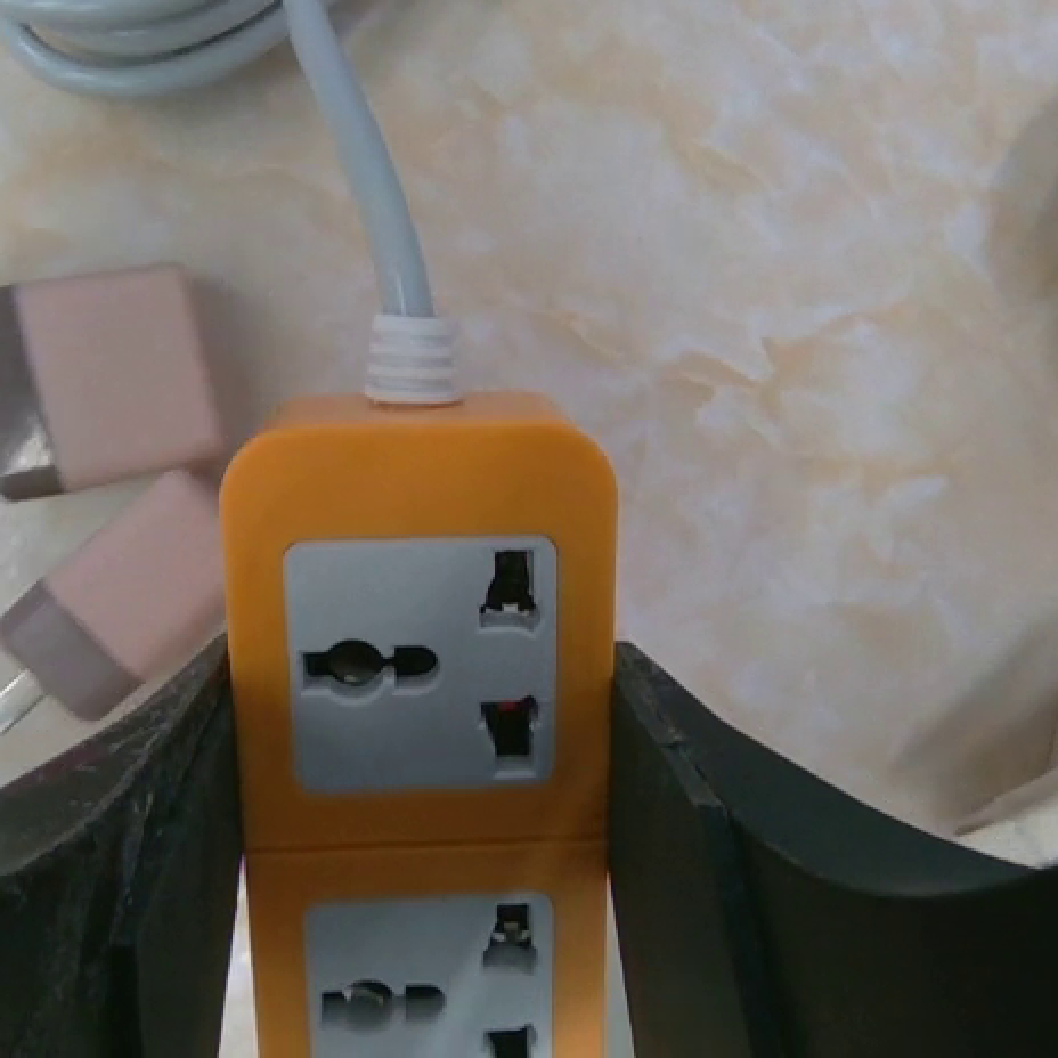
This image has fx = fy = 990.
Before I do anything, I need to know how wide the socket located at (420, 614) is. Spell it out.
Three centimetres
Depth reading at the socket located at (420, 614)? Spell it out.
Twelve centimetres
